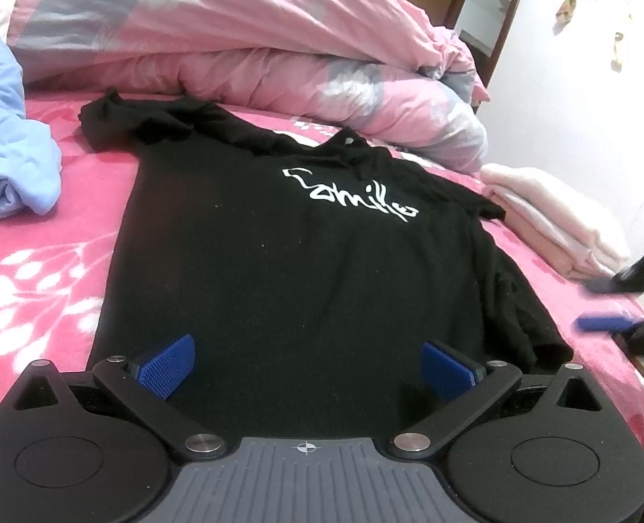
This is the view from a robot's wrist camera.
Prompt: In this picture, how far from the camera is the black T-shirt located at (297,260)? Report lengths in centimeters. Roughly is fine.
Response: 22 cm.

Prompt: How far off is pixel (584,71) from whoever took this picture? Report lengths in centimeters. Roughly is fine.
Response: The camera is 117 cm from pixel (584,71).

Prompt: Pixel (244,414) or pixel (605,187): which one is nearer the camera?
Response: The closer one is pixel (244,414).

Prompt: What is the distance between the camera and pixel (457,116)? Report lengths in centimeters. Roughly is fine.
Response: 76 cm.

